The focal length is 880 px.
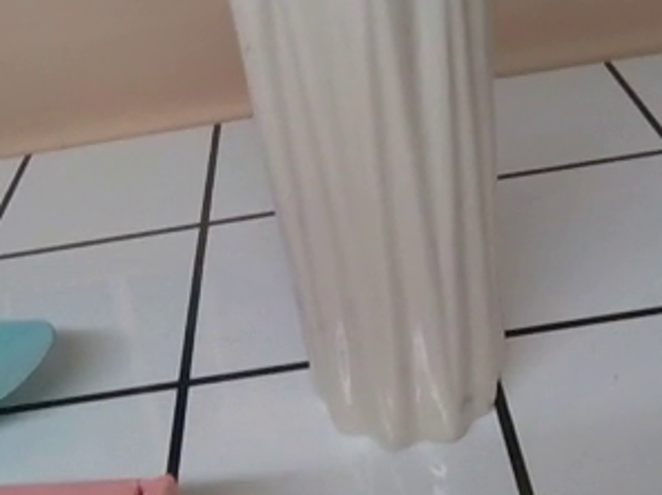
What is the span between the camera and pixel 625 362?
26.7 centimetres

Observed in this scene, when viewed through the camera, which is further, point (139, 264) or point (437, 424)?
point (139, 264)

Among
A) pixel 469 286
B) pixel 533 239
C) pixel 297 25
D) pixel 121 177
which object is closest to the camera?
pixel 297 25

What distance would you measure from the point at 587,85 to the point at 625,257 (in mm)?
145

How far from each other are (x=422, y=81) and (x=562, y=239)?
6.06 inches

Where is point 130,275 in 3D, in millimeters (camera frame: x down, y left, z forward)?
(11, 80, 353)

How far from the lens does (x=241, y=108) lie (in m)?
0.478

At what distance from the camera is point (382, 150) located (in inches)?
7.75

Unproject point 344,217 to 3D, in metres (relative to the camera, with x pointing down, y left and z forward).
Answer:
(-0.007, -0.003, 0.209)

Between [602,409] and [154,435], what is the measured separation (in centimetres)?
13.6

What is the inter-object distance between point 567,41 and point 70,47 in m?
0.263

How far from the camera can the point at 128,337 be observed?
0.318 m

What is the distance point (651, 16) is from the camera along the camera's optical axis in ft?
1.555

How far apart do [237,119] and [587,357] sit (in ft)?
0.832

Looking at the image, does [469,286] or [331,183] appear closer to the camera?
[331,183]

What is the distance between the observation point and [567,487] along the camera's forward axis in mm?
231

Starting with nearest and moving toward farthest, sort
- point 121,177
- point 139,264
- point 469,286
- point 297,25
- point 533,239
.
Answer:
1. point 297,25
2. point 469,286
3. point 533,239
4. point 139,264
5. point 121,177

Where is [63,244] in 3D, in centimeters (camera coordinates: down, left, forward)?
(-0.1, 11.4, 38.1)

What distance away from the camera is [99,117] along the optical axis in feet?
1.598

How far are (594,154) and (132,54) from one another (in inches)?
9.65

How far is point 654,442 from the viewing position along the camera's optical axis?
23.9cm

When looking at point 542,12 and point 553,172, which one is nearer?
point 553,172

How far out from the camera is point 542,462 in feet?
0.786
